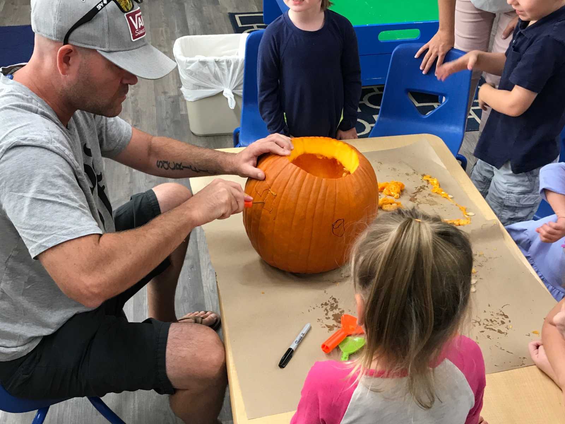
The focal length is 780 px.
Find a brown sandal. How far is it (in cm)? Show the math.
Pixel: (201, 319)
Opposite edges: (178, 318), (221, 322)
Span in pixels = √((221 − 178)² + (322 − 318)²) = 43 px
Actual span ≈ 13.8 cm
Distance from the camera = focal length × actual span / span in pixels = 780 × 13.8 / 43 = 250.3 cm
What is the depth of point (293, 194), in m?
1.969
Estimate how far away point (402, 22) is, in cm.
364.9
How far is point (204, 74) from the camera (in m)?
3.375
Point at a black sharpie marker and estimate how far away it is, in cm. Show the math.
Pixel: (293, 346)
Opposite edges: (279, 367), (309, 324)
Span in pixels = √((309 − 279)² + (367 − 324)²) = 52 px
Actual span ≈ 12.4 cm
Distance from the camera = focal length × actual span / span in pixels = 780 × 12.4 / 52 = 186.0 cm
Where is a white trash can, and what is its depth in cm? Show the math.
Pixel: (211, 81)
Opposite edges: (209, 35), (214, 134)
Span in pixels = √((214 − 209)² + (134 − 35)²) = 99 px
Actual span ≈ 44.4 cm
Distance from the camera = focal length × actual span / span in pixels = 780 × 44.4 / 99 = 349.8 cm
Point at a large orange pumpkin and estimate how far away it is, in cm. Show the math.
Pixel: (310, 205)
Opposite edges: (265, 260), (356, 149)
Span in pixels = √((356 − 265)² + (260 − 149)²) = 144 px
Actual span ≈ 36.8 cm
Distance from the camera = focal length × actual span / span in pixels = 780 × 36.8 / 144 = 199.3 cm
